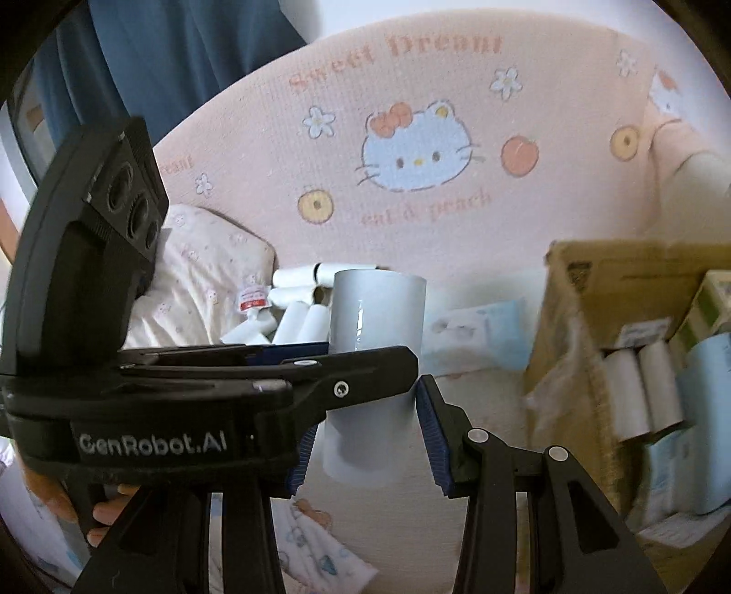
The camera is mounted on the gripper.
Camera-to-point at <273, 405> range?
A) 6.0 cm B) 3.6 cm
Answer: A)
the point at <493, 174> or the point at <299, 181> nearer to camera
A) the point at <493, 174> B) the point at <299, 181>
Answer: A)
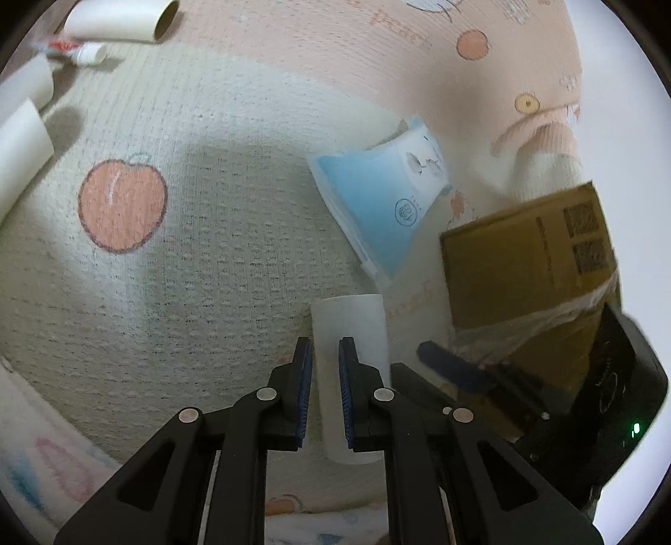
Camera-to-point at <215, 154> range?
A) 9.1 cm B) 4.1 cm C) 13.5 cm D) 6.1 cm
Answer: C)
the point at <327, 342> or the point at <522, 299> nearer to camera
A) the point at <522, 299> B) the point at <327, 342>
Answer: B)
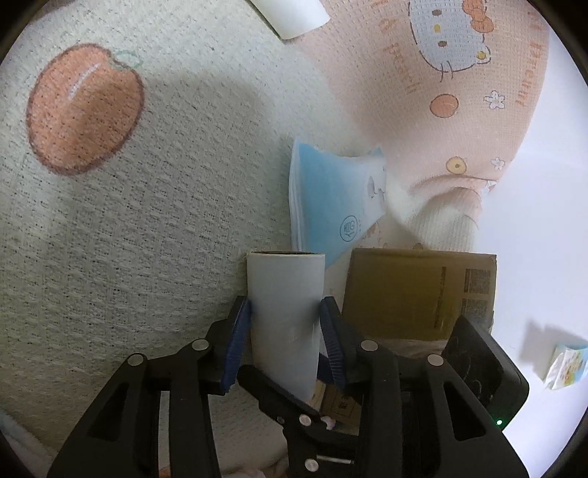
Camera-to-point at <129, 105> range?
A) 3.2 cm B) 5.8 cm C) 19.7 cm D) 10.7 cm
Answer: B)
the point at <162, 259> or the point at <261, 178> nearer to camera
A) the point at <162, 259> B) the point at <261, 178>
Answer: A)
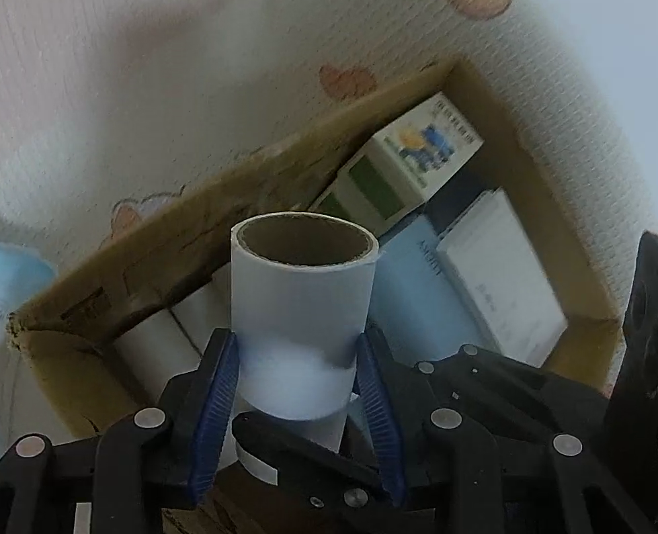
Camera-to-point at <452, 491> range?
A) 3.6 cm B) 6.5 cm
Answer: B)
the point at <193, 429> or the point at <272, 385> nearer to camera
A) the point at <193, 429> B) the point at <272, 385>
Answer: A)
